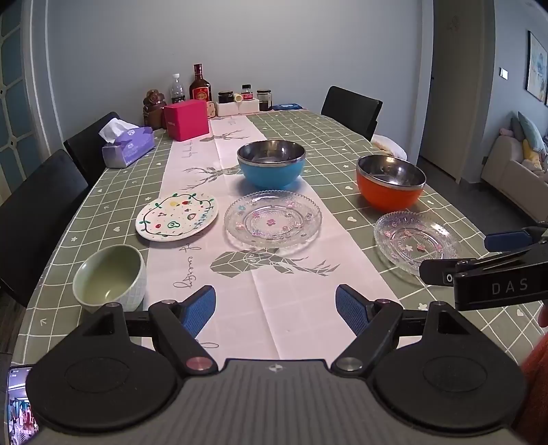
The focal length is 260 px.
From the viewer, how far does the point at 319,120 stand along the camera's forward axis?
930 millimetres

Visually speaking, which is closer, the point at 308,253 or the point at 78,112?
the point at 308,253

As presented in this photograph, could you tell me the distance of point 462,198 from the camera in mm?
1884

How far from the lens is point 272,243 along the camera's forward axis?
14.17 inches

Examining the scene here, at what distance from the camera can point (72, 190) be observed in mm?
493

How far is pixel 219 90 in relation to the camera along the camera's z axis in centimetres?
104.6

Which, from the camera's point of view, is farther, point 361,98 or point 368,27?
point 368,27

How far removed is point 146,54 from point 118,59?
14.2cm

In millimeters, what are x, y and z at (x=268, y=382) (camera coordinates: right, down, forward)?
(-2, 35, 51)

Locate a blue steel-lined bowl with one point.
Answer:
(271, 162)

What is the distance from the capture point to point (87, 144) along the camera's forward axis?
601 mm

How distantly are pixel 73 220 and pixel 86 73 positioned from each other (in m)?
0.924

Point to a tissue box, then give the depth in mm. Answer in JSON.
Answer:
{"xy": [128, 147], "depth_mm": 613}

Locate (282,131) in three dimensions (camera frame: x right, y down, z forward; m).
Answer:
(0.025, -0.318, 0.799)

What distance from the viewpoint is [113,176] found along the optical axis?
0.576 m

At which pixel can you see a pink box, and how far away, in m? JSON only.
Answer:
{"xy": [186, 119], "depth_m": 0.744}

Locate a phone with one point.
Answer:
(20, 403)

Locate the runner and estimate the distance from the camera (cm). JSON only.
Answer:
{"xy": [308, 308], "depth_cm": 27.4}

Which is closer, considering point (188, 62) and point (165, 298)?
point (165, 298)

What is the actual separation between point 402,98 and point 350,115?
0.770 m

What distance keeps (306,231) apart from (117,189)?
44.8 cm

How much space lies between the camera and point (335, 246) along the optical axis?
35.4cm

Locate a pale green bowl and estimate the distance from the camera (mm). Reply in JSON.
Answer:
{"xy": [110, 277], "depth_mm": 281}
